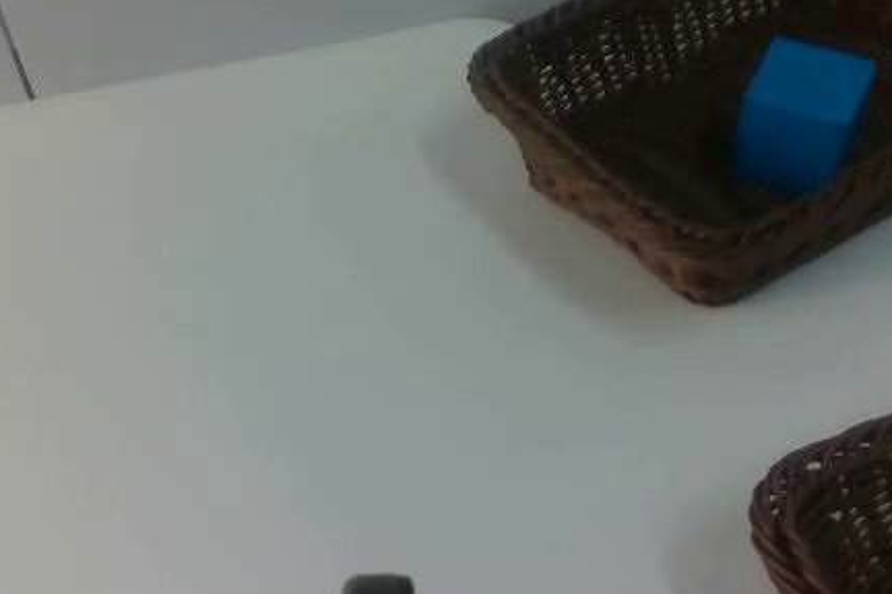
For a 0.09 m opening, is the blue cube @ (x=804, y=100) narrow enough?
Yes.
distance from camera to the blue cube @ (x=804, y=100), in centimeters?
58.9 cm.
